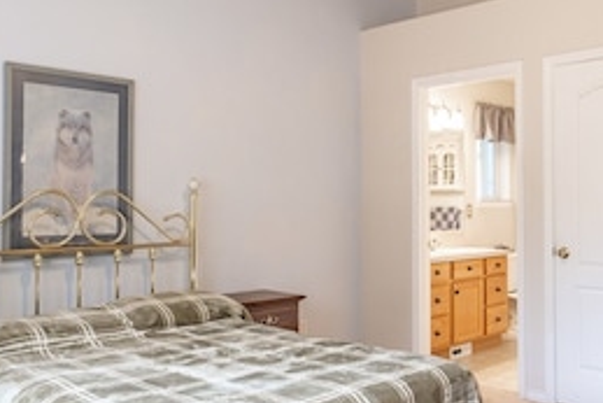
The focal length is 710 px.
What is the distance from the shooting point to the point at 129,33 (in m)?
4.03

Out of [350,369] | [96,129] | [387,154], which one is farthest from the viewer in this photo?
[387,154]

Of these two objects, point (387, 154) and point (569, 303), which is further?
point (387, 154)

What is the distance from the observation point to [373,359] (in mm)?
2702

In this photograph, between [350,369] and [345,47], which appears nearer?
[350,369]

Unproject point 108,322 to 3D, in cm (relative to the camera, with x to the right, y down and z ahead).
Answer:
(-88, 57, 330)

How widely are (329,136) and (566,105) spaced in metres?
1.62

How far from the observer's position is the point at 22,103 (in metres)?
3.59

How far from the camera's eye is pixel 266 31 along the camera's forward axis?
4.63 m

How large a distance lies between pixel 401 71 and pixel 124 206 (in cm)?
213

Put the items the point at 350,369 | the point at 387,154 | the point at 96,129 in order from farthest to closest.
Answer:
the point at 387,154
the point at 96,129
the point at 350,369

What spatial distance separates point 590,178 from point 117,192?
263 centimetres

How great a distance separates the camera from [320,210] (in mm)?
4857

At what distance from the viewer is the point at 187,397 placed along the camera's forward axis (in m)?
2.23

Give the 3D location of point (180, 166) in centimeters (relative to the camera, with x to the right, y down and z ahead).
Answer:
(-68, -19, 418)

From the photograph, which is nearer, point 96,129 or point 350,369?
point 350,369

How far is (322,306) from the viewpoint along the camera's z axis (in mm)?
4829

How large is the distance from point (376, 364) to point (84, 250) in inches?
71.9

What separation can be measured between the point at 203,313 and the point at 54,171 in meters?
1.03

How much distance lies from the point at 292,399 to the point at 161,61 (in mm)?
2518

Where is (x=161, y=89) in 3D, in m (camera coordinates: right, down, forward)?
(-0.77, -0.61, 4.13)

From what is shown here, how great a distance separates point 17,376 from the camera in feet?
8.43

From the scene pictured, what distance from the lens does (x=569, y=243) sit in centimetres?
405
